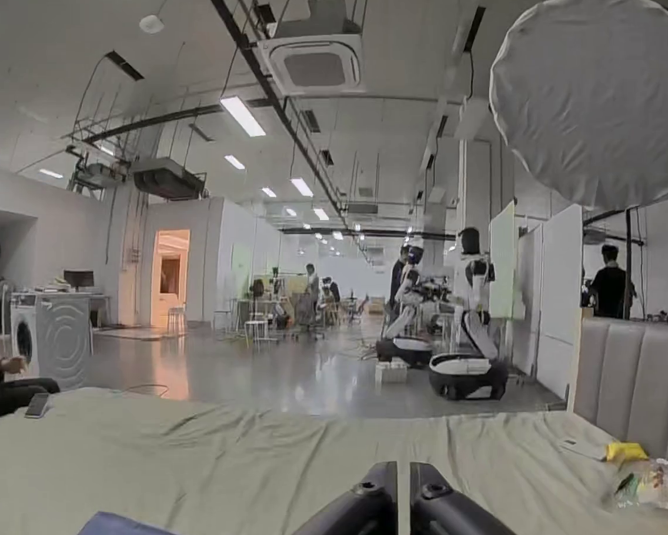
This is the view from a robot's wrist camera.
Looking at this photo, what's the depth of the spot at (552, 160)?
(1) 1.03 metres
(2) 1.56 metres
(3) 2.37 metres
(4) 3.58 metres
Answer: (1)
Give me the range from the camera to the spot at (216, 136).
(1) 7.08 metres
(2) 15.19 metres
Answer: (1)
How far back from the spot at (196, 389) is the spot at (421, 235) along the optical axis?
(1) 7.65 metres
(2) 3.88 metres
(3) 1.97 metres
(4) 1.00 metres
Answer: (2)
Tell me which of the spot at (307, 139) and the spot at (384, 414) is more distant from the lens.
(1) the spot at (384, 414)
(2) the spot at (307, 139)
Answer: (2)
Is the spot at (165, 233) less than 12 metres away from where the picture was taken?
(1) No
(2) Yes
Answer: (2)
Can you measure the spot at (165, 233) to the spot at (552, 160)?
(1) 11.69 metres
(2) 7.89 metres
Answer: (2)
